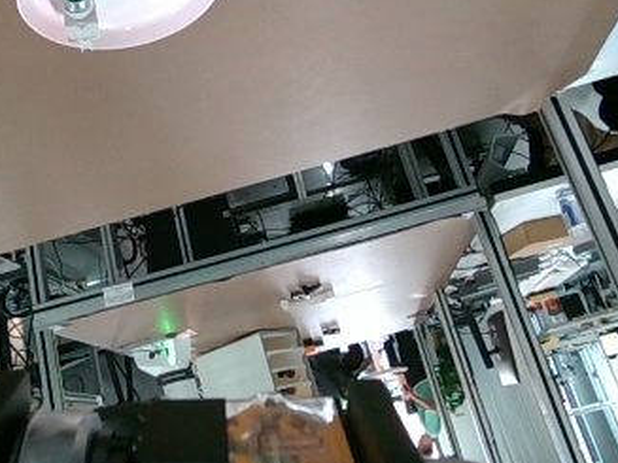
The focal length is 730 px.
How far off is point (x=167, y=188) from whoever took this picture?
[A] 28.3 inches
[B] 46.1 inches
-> [B] 46.1 inches
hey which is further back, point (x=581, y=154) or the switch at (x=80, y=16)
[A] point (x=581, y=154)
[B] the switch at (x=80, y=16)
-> [A] point (x=581, y=154)
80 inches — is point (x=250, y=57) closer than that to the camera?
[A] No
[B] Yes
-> [B] Yes
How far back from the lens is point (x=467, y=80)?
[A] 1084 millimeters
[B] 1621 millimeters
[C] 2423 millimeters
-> [A] 1084 millimeters
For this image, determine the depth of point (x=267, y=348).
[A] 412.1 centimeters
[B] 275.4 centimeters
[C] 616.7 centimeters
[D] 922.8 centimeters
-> [B] 275.4 centimeters
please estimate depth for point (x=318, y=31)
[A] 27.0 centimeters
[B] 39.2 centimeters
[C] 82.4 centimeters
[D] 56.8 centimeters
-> [C] 82.4 centimeters
